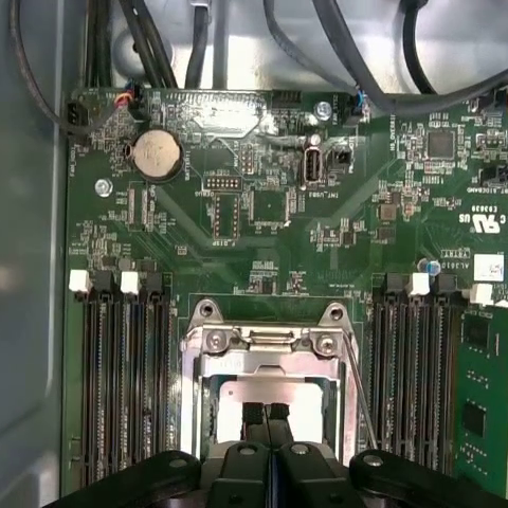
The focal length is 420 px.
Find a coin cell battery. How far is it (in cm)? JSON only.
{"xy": [157, 155], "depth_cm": 17.6}
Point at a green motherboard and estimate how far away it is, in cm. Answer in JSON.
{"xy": [255, 211], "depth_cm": 18.2}
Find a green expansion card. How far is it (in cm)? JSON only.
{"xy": [488, 401], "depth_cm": 15.6}
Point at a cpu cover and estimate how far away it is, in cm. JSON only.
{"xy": [191, 385], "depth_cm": 18.0}
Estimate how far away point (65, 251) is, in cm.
18.3
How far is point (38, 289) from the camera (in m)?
0.17
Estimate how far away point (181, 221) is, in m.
0.18
